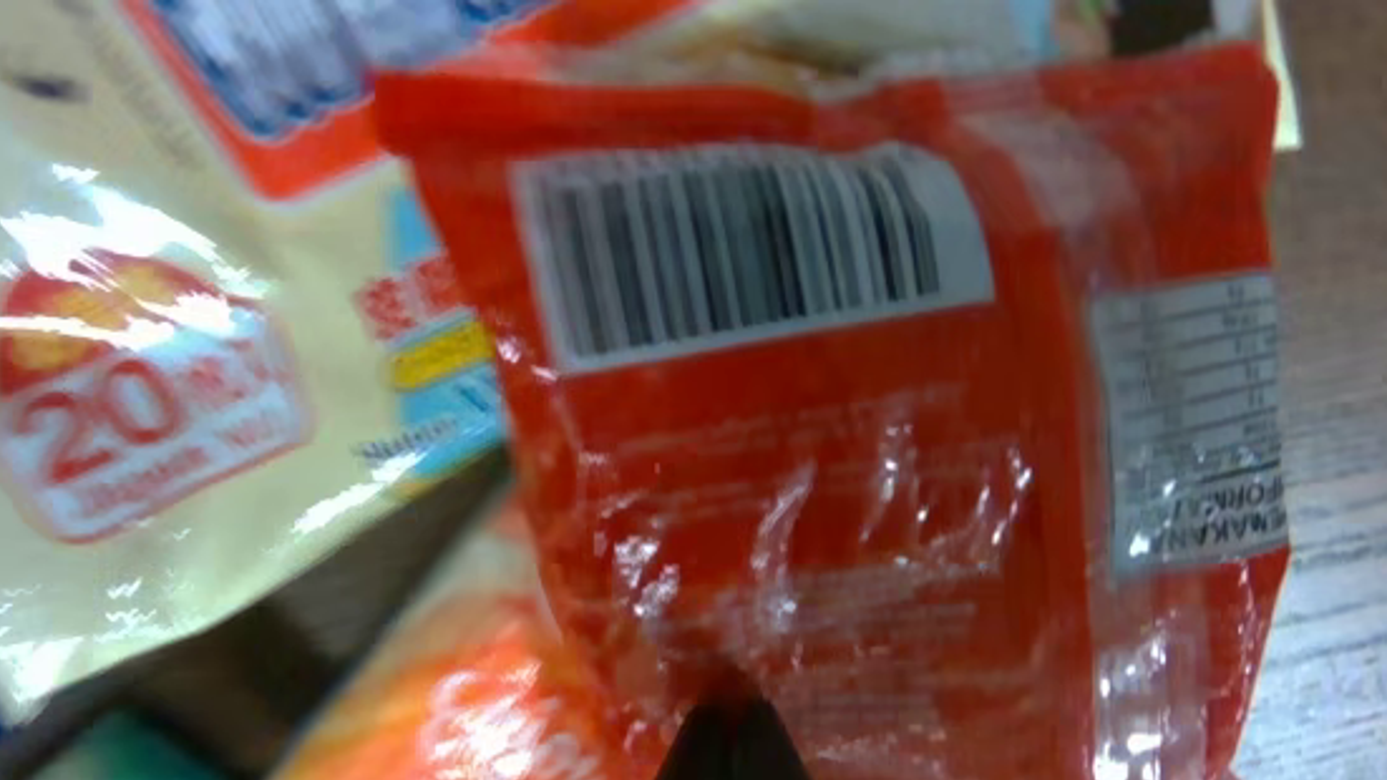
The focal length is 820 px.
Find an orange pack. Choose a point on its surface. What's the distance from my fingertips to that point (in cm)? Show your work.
Where the fingertips would meet: at (731, 743), depth ~ 9.5 cm
Orange pack: at (874, 303), depth ~ 8.6 cm
Forward = object depth - fingertip depth = 8.6 - 9.5 = -0.9 cm
Right of the fingertips ~ 1.5 cm
Down from the fingertips ~ -5.0 cm
Total distance = sqrt(forward**2 + right**2 + down**2) = sqrt((-0.9)**2 + 1.5**2 + (-5.0)**2) = 5.3 cm
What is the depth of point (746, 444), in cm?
8.8
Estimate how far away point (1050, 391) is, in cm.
8.8
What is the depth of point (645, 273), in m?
0.084
